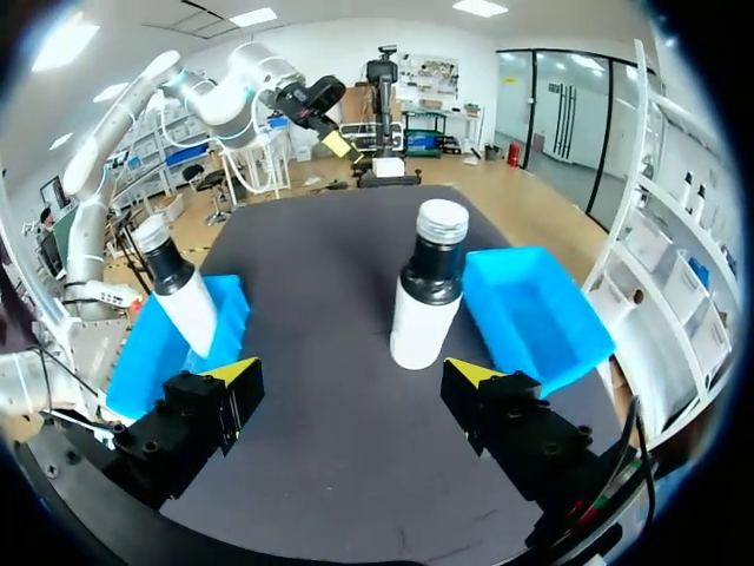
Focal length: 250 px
Report the vector from the camera to the bottle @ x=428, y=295 as three numbers in millimetres, with axes x right, y down, z forward. 55, 17, 207
